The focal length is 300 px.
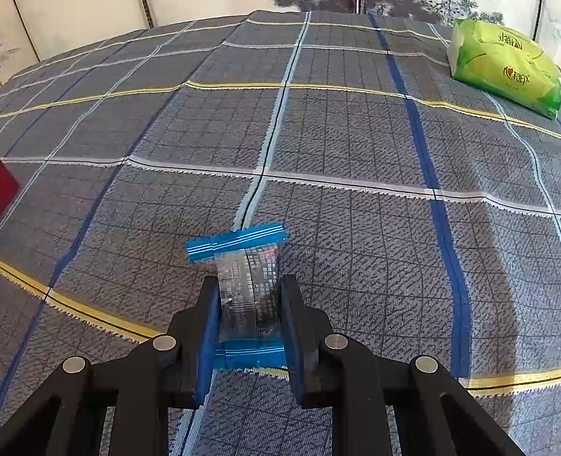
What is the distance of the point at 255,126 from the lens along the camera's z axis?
0.681 feet

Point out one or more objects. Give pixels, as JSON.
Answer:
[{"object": "green soft plastic pack", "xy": [505, 67]}]

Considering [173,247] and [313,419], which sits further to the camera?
[173,247]

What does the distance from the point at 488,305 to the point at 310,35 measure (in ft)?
1.179

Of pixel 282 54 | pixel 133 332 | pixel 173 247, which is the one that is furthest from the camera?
pixel 282 54

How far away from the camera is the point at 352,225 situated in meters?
0.152

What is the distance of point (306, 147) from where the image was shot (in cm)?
19.0

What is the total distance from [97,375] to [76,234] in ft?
0.419

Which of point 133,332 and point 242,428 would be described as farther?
point 133,332

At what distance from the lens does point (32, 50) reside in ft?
2.018

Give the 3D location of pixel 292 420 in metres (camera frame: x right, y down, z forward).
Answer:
(0.007, 0.075, 0.100)

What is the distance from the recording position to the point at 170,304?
13.1 cm

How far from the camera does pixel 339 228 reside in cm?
15.1

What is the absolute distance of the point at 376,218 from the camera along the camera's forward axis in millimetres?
153

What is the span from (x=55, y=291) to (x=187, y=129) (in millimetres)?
150

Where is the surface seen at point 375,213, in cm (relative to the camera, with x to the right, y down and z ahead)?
(5.1, -0.7, 15.5)

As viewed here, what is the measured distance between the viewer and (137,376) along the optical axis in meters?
0.063
